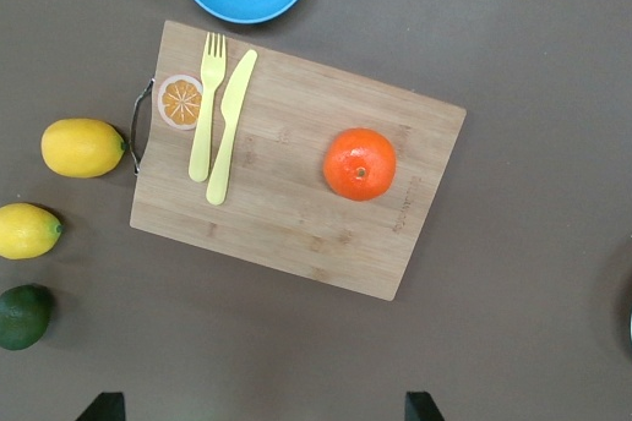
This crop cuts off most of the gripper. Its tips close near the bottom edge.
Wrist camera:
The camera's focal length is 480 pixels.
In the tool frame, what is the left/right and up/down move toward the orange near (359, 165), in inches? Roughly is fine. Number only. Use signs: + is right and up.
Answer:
[3, 4]
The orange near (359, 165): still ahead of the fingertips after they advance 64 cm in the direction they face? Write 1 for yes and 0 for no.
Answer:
0
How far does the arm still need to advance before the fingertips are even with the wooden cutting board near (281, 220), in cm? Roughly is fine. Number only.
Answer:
39
